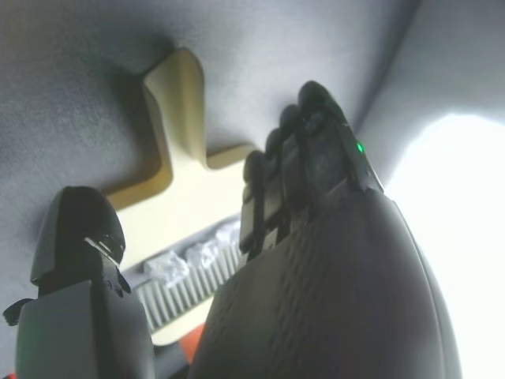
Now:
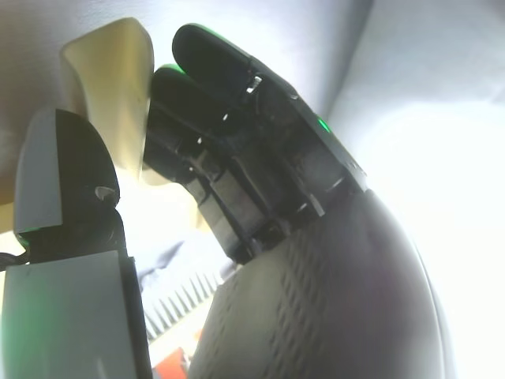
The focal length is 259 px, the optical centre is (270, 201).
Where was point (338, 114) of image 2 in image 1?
[374, 112]
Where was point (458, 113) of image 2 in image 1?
[494, 113]
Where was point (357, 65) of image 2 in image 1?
[397, 66]
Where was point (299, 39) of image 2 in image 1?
[350, 37]
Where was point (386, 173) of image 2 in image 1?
[417, 170]
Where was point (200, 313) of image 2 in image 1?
hidden
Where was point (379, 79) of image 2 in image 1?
[418, 79]
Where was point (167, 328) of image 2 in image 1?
[201, 300]
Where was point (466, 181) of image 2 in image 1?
[498, 179]
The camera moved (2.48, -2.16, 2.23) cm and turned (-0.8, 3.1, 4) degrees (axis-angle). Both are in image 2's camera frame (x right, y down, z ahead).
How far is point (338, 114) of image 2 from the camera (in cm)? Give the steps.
Match in image 1: (374, 112)
Lens distortion: small
Without the rotation = (374, 112) rotated by (0.8, -3.1, -4) degrees = (352, 103)
Disparity in x = 352 - 338 = 14 px
Pixels from centre = 352 - 270 = 82 px
Depth = (focal length * move right - pixels from centre * move ahead) / disparity = (259 * 2.48 - 82 * 2.23) / 14 = (642.32 - 182.86) / 14 = 459.46 / 14 = 32.8 cm
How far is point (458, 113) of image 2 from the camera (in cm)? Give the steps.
Match in image 1: (494, 113)
Lens distortion: small
Without the rotation = (494, 113) rotated by (0.8, -3.1, -4) degrees = (465, 98)
Disparity in y = 98 - 113 = -15 px
Pixels from centre = 98 - 201 = -103 px
Depth = (focal length * move down - pixels from centre * move ahead) / disparity = (259 * (-2.16) - (-103) * 2.23) / (-15) = (-559.44 - (-229.69)) / (-15) = -329.75 / (-15) = 22.0 cm
